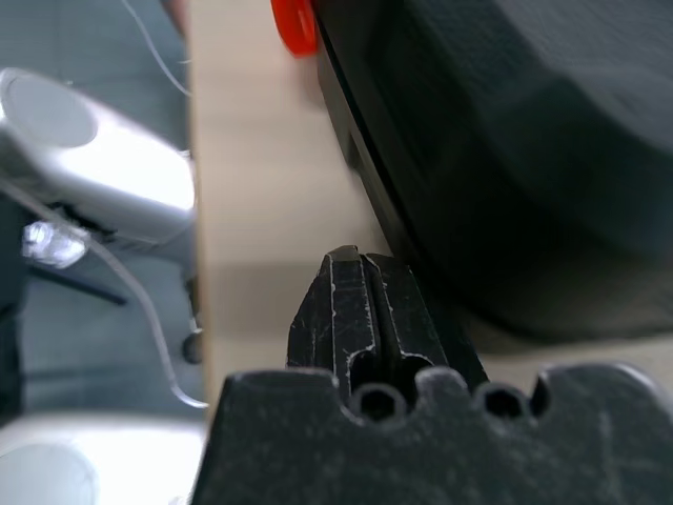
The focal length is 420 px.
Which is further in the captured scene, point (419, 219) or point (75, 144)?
point (75, 144)

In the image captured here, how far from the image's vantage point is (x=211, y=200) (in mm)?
118

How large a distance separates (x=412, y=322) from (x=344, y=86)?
2.82 inches

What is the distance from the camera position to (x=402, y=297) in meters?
0.07

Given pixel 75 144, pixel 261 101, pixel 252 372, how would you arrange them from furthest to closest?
1. pixel 75 144
2. pixel 261 101
3. pixel 252 372

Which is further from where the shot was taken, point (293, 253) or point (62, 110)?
point (62, 110)

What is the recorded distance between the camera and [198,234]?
0.11 m

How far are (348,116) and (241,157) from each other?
3.7 centimetres

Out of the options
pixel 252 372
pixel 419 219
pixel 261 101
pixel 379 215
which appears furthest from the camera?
pixel 261 101

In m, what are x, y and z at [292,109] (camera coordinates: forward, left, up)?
(0.143, 0.014, 0.047)

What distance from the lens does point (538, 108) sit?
0.246ft

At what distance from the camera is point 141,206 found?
329mm

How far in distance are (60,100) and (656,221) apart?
1.160 ft

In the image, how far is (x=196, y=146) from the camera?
5.02 inches

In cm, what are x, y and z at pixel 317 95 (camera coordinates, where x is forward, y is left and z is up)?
(14.9, 0.6, 5.4)

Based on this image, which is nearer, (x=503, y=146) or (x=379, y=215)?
(x=503, y=146)

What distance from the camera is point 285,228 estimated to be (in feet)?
0.38

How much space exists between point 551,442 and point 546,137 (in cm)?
5.3

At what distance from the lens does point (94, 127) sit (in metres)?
0.31

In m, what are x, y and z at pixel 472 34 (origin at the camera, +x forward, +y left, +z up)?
(0.080, -0.026, 0.041)

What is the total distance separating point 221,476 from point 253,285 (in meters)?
0.07

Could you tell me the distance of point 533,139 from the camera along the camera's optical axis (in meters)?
0.07

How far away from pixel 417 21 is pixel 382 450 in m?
0.08
